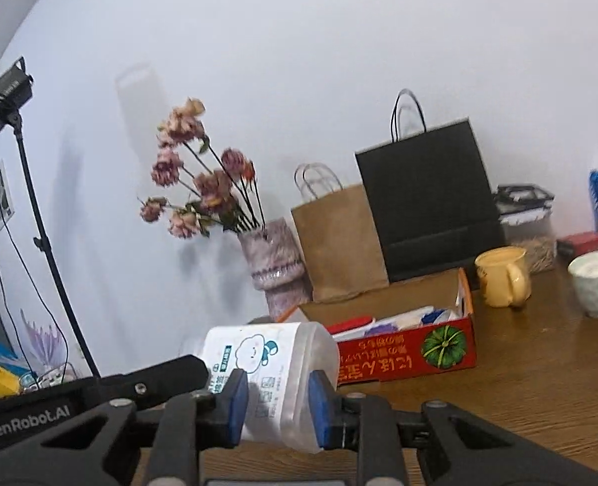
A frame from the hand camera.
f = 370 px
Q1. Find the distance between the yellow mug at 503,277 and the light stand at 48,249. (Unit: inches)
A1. 45.2

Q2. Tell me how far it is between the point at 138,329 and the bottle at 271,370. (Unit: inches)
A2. 54.2

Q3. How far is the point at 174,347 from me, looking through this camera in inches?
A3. 50.0

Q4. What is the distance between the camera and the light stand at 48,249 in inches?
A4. 36.7

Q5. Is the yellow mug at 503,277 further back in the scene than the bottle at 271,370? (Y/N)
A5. Y

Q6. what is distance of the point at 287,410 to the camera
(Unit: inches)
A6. 5.1

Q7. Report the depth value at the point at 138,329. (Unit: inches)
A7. 52.7

